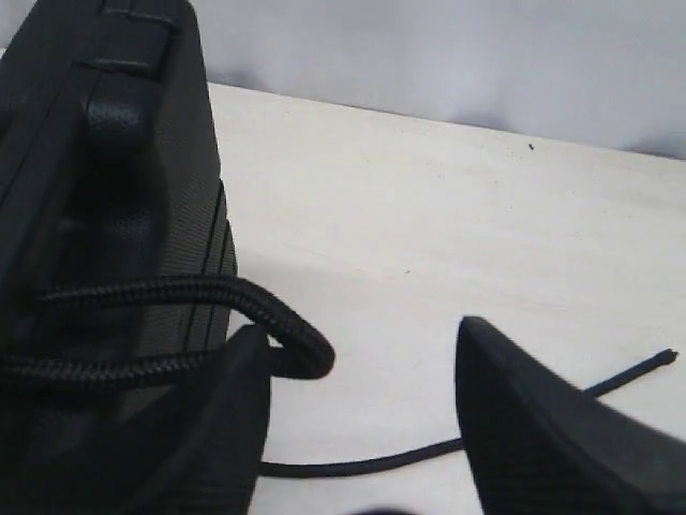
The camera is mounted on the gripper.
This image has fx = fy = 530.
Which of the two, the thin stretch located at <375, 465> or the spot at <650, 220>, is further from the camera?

spot at <650, 220>

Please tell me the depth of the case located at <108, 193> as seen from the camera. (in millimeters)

169

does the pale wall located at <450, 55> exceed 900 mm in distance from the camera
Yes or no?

No.

